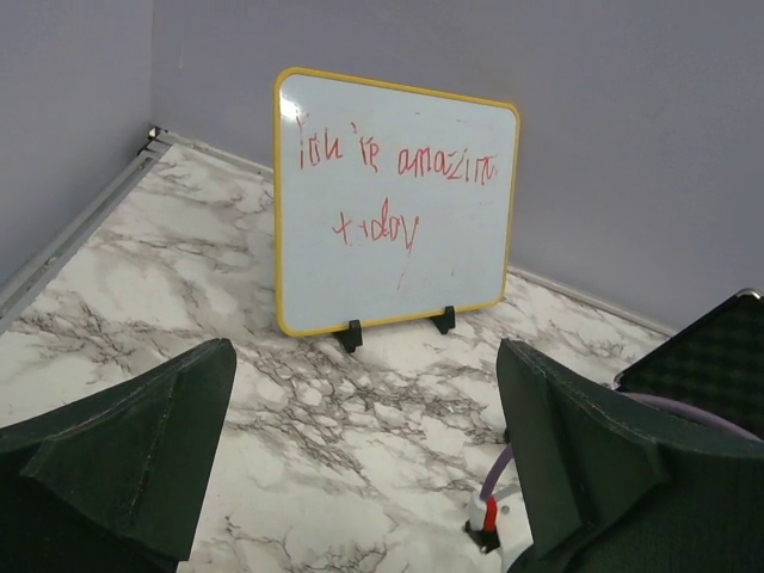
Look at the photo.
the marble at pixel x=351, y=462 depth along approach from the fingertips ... 9.1 centimeters
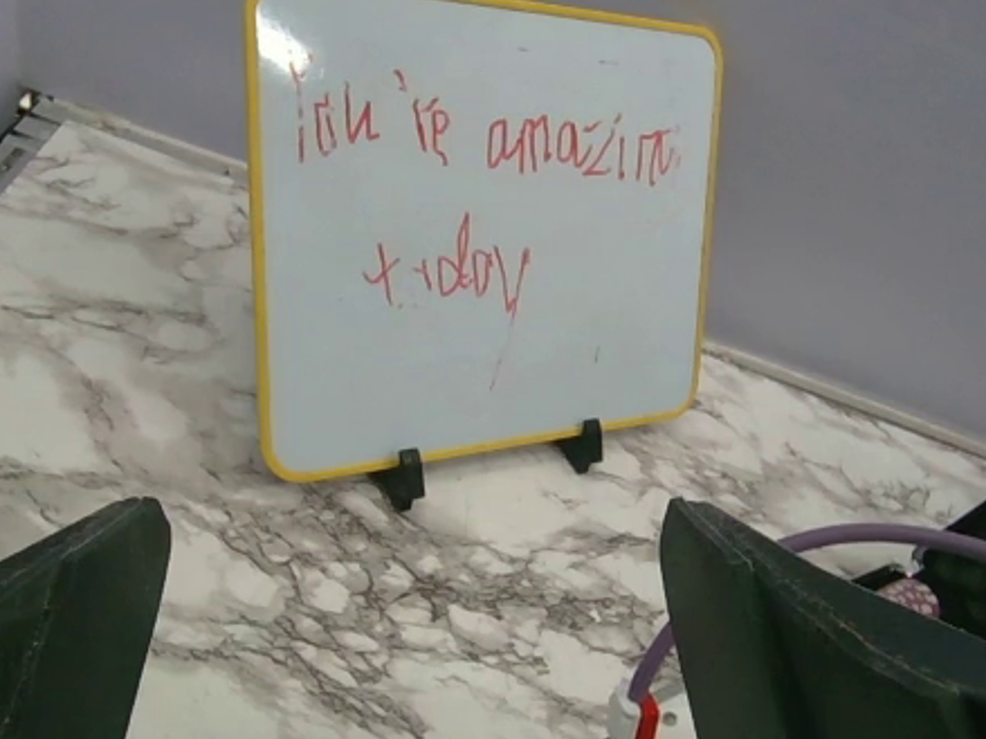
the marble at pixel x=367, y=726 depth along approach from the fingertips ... 8.8 centimeters
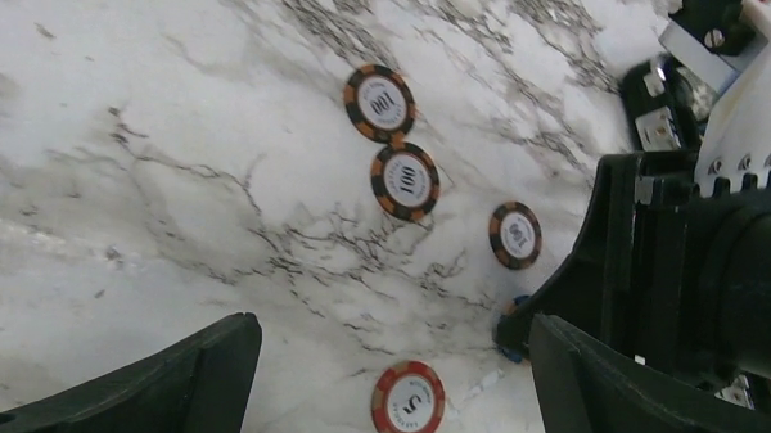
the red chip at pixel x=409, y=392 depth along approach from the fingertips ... 2.5 centimeters
